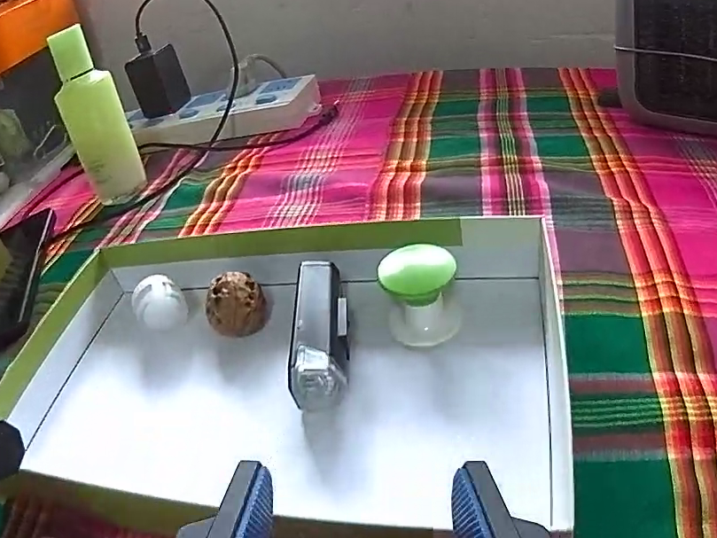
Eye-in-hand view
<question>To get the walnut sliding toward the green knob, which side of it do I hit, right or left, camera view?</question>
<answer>Left.</answer>
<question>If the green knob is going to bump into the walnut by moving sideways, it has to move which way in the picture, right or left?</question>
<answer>Left.</answer>
